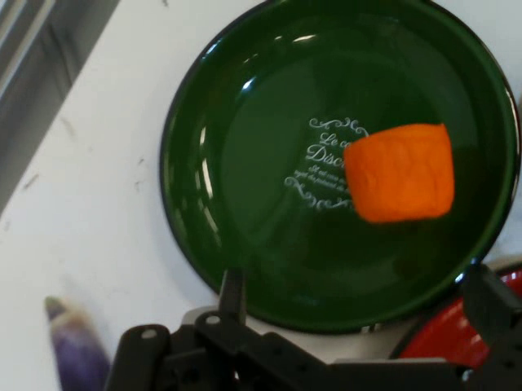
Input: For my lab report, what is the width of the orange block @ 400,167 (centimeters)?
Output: 5.8 centimeters
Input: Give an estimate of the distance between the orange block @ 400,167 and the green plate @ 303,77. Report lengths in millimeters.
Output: 119 millimeters
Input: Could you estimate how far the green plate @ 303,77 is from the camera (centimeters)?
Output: 35.2 centimeters
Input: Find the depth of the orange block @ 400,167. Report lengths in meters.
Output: 0.266 meters
